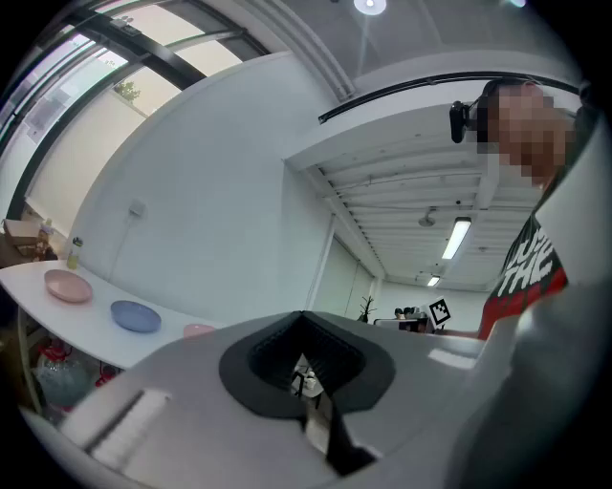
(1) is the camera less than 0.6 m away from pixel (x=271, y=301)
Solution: No.
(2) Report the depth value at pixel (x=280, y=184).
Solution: About 1.48 m.
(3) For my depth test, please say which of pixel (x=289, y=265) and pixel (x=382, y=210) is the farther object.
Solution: Pixel (x=382, y=210).
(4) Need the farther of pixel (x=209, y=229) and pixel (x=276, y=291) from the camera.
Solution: Pixel (x=276, y=291).
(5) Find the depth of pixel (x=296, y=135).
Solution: About 1.64 m.
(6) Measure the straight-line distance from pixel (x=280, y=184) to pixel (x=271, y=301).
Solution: About 1.24 m.
